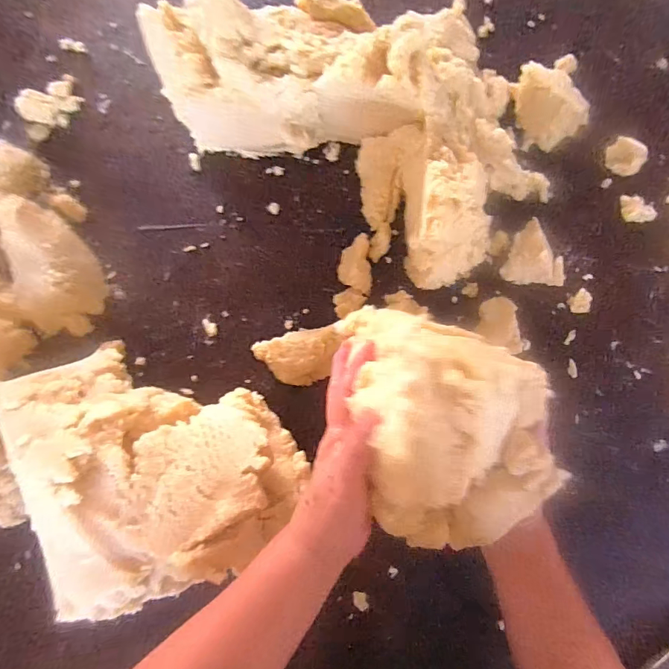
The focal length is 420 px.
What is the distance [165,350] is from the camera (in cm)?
53.2

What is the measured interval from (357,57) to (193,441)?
368 mm

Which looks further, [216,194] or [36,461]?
[216,194]

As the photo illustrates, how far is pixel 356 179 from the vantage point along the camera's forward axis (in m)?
0.508

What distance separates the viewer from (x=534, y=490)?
30.1 centimetres

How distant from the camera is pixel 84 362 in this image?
481 mm

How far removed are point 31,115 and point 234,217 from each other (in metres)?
0.265

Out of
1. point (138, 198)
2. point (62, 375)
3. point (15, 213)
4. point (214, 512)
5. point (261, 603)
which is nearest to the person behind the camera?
point (261, 603)

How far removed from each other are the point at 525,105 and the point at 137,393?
511 millimetres

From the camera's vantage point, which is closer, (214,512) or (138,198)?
(214,512)

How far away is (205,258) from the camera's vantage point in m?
0.541

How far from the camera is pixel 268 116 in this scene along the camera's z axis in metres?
0.459

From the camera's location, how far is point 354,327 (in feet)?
1.181

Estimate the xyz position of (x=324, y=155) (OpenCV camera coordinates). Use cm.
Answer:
(-0.6, -20.1, 52.4)

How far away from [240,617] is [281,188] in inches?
17.39

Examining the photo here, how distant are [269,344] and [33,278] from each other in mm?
257

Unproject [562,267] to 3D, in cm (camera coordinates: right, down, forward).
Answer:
(25.4, -7.4, 44.8)

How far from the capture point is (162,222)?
559mm

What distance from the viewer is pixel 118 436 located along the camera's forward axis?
411 mm

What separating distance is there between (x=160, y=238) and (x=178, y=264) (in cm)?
3.8

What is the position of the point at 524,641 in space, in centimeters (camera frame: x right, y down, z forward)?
(16.8, 27.4, 32.3)

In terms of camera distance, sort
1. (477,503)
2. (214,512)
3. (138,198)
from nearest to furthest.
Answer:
(477,503) → (214,512) → (138,198)

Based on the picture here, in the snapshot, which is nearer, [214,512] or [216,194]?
[214,512]
